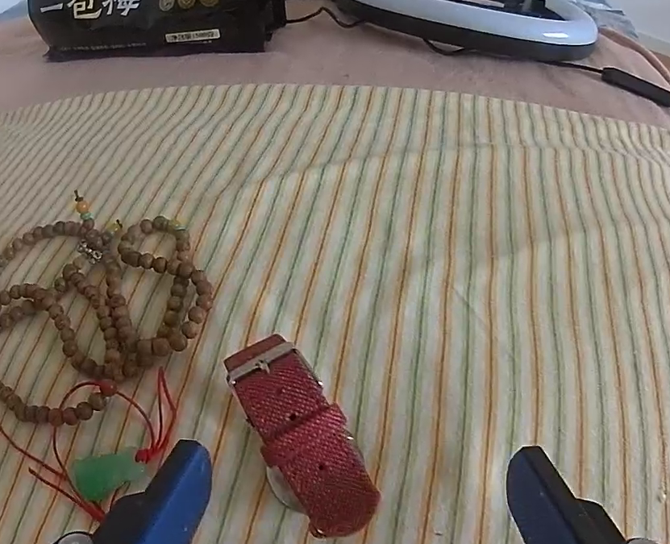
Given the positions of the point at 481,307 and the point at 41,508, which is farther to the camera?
the point at 481,307

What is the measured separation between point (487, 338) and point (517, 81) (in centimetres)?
23.6

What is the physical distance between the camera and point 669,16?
120.3cm

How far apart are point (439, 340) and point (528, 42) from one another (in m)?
0.281

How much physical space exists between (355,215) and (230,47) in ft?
0.742

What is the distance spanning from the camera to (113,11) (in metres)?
0.350

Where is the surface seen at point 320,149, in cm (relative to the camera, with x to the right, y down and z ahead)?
(-0.8, -6.6, 26.1)

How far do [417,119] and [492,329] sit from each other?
14.8cm

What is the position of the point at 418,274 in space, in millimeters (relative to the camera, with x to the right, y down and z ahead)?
(34, 1, 203)

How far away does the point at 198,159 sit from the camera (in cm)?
25.8

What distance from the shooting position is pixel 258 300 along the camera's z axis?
0.642 feet

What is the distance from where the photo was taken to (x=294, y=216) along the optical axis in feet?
0.743

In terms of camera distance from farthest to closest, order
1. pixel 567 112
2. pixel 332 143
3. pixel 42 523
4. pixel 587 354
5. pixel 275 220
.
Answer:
pixel 567 112 → pixel 332 143 → pixel 275 220 → pixel 587 354 → pixel 42 523

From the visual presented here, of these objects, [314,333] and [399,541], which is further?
[314,333]

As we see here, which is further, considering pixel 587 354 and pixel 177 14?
pixel 177 14

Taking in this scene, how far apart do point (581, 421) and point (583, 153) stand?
0.170 metres

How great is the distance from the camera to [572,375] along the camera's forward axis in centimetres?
17.1

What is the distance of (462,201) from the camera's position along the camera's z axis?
233mm

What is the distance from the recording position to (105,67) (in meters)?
0.365

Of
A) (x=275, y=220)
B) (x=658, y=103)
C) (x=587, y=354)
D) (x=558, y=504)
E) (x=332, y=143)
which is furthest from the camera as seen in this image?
(x=658, y=103)

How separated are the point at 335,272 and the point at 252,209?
5.4cm

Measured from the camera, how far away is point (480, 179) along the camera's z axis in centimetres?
24.4

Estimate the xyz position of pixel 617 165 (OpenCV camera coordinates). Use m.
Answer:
(0.166, -0.066, 0.255)
